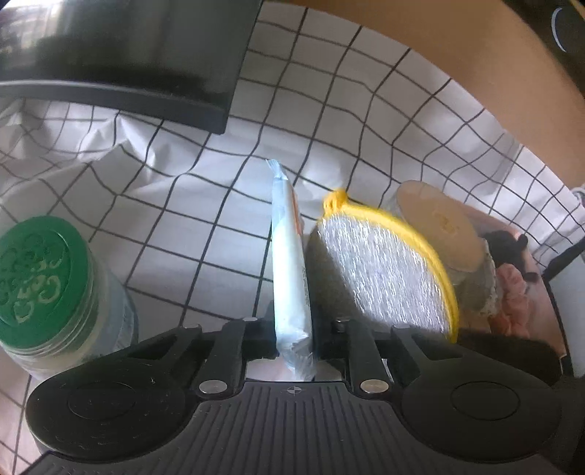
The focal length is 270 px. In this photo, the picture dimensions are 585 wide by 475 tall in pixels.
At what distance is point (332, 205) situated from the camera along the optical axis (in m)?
0.134

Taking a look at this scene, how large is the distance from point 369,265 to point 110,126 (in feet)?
0.815

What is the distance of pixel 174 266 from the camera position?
18.4cm

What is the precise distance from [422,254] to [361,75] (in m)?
0.210

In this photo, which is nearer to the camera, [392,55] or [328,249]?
[328,249]

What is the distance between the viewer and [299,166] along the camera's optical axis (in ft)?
0.791

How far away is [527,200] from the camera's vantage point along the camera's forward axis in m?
0.300

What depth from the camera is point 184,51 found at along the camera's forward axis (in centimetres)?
12.4

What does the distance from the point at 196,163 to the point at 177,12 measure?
0.138 meters

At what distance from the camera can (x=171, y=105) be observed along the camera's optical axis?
145 millimetres

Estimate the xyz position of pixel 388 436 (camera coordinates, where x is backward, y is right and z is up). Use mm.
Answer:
(-42, 19, -40)

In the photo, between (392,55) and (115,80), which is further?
(392,55)

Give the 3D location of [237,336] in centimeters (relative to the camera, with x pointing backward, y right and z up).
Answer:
(-8.5, -1.8, -3.3)

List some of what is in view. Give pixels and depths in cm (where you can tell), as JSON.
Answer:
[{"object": "jar", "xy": [44, 281]}, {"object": "packet", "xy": [291, 278], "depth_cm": 11.4}, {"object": "white checked cloth", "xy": [329, 120], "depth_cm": 23.7}, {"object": "scrubber", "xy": [384, 269], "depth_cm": 11.7}, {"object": "dark panel", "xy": [120, 59], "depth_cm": 12.3}]

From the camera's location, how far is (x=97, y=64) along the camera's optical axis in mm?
122

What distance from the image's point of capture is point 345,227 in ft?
0.427

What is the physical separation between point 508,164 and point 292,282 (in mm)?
365

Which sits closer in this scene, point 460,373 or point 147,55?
point 460,373
